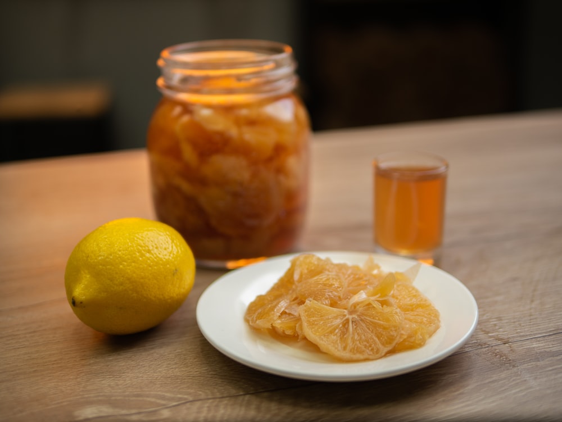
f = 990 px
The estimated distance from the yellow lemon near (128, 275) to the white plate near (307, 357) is 0.107 metres.
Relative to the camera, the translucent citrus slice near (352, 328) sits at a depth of 0.517 metres.
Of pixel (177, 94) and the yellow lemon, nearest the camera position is the yellow lemon.
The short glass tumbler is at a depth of 0.650 metres.
